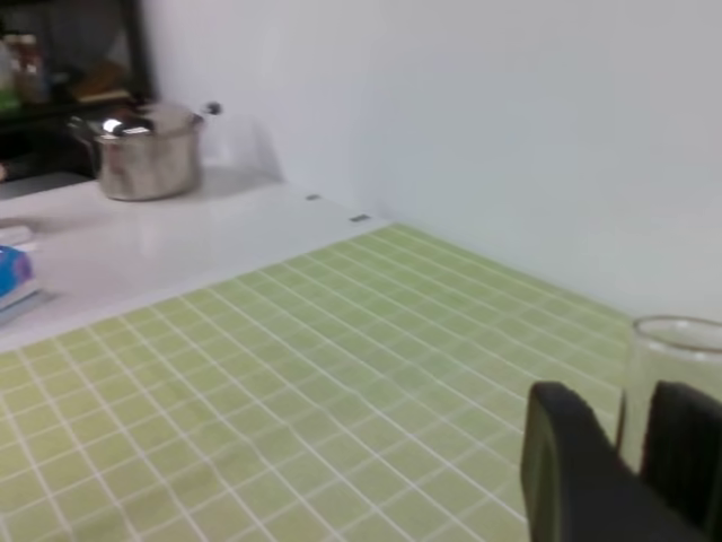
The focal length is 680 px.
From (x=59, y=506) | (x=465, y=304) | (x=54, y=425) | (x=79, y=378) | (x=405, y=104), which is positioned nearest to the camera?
(x=59, y=506)

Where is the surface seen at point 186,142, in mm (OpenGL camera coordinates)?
(-303, 276, -1289)

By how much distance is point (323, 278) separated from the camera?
0.918m

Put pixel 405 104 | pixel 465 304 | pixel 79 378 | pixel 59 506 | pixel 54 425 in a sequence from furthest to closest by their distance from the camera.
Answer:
pixel 405 104
pixel 465 304
pixel 79 378
pixel 54 425
pixel 59 506

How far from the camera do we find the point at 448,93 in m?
0.936

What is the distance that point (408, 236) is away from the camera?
3.398 ft

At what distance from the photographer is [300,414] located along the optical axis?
0.648 meters

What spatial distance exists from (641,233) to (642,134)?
0.351 feet

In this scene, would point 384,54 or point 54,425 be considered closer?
point 54,425

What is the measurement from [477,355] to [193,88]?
1109mm

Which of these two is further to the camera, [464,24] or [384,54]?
[384,54]

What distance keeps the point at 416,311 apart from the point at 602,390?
0.238 m

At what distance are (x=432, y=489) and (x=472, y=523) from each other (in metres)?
0.045

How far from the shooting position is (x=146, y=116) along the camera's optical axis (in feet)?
4.180

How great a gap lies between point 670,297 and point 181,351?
0.542m

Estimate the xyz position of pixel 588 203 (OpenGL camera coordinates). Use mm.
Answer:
(280, 101, -807)

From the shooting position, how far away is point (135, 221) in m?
1.176

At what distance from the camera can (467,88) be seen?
906 mm

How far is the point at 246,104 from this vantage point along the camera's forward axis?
55.00 inches

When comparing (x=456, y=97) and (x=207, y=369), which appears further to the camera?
(x=456, y=97)

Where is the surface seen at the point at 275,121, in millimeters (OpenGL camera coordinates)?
(-141, 326, -1325)

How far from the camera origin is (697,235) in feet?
2.337

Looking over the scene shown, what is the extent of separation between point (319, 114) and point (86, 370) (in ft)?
2.127
